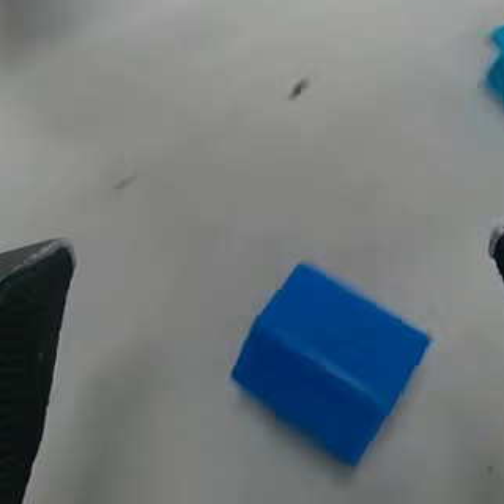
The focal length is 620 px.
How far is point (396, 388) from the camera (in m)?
0.108
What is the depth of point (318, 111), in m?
0.184
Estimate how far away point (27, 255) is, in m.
0.088
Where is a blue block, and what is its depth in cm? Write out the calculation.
Pixel: (328, 356)
Edge pixels: (256, 319), (394, 404)
Apparent size = sqrt((394 - 256)**2 + (404 - 319)**2) = 162 px
True size ~ 2.9 cm
Depth = focal length * true size / apparent size = 620 * 2.9 / 162 = 11.1 cm
